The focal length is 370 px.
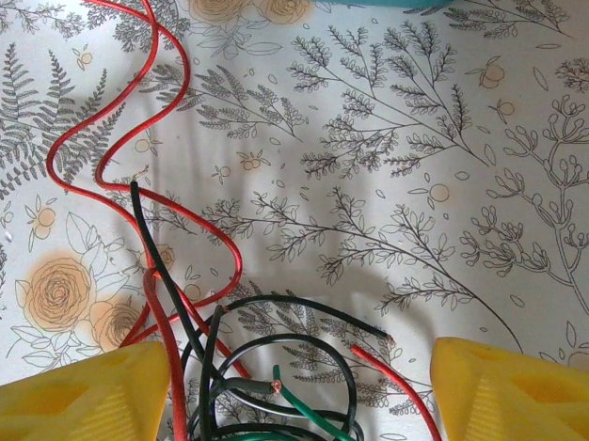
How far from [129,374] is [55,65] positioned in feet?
0.750

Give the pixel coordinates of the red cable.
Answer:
(185, 73)

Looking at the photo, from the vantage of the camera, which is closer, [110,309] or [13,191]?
[110,309]

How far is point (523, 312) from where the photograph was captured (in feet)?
0.525

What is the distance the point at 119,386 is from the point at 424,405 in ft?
0.436

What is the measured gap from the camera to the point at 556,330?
157 mm

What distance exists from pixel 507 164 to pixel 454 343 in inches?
4.88

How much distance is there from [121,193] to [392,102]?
153mm

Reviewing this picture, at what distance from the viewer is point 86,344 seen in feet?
0.609

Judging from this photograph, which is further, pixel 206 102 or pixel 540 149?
pixel 206 102

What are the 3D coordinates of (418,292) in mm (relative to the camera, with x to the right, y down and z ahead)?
(57, 33, 168)

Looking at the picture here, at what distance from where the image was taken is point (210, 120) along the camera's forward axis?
20.2cm

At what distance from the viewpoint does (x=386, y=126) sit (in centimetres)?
18.7

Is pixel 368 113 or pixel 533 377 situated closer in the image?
pixel 533 377

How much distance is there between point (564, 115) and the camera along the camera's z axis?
0.175 meters

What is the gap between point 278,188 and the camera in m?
0.188

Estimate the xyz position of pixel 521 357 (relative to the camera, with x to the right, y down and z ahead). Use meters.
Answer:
(0.048, 0.029, 0.077)

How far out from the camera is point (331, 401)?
0.164m

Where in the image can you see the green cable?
(311, 417)
